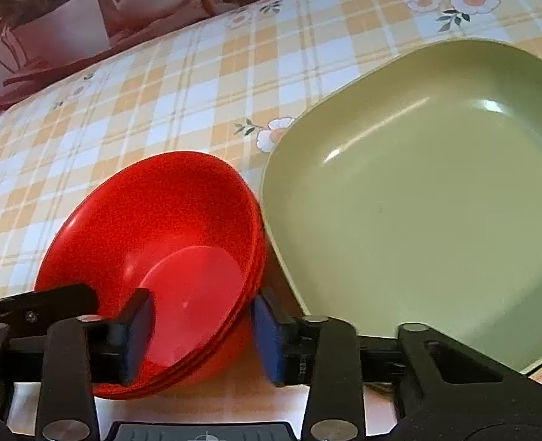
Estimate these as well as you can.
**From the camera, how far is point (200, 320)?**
About 19.1 cm from the camera.

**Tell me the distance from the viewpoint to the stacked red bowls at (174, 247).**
That's 21.6 cm.

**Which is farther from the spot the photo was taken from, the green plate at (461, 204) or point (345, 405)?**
The green plate at (461, 204).

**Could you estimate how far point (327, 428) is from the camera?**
Roughly 6.1 cm from the viewpoint.

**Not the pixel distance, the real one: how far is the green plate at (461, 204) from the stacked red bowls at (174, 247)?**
About 13.7 cm.

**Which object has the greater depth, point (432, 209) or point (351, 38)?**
The farther one is point (351, 38).

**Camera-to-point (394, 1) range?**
Around 31.7 cm.

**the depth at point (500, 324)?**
16.2 cm or so.

